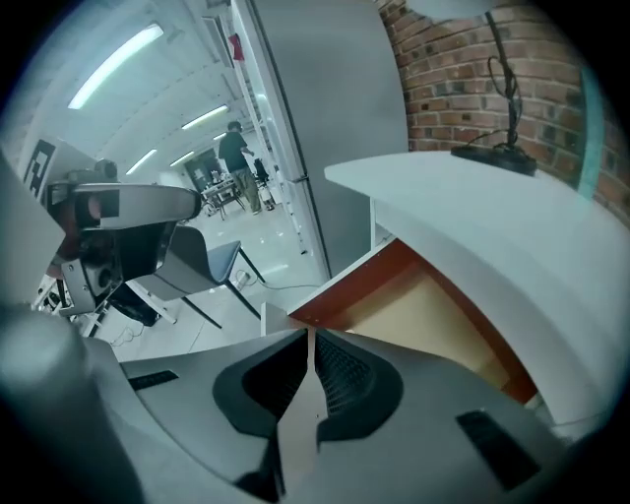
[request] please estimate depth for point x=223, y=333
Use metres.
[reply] Somewhere near 0.960 metres.
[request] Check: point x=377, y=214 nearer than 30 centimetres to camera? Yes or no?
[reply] Yes.
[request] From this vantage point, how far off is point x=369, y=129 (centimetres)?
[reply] It's about 43.2 centimetres away.
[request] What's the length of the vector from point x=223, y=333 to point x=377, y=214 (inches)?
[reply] 49.7 inches
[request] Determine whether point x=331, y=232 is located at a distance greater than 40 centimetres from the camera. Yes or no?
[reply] Yes.
